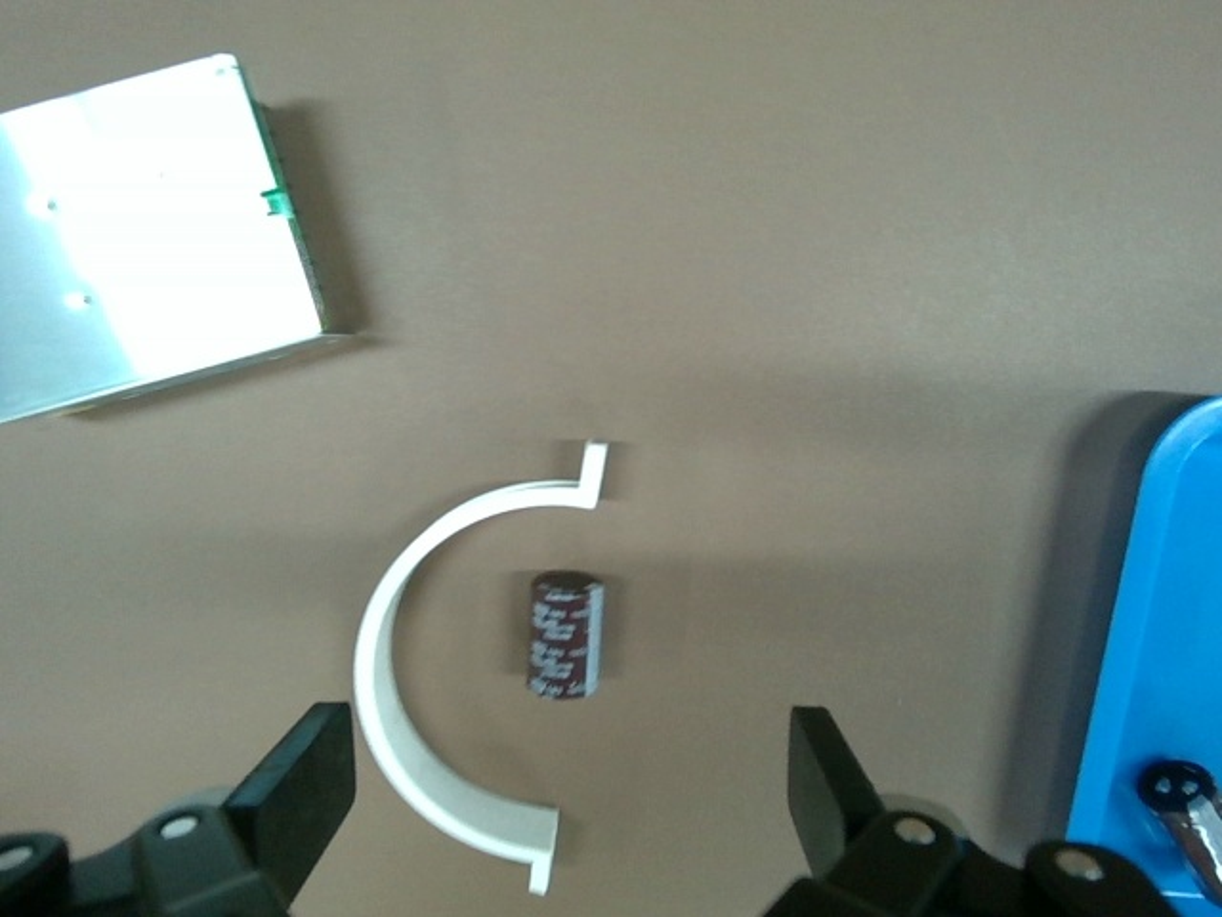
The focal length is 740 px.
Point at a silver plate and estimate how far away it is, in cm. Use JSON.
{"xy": [136, 241], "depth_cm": 25.9}
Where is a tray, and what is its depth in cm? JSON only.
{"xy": [1167, 631], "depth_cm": 32.9}
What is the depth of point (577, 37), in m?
0.286
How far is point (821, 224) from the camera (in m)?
0.300
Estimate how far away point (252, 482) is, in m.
0.312
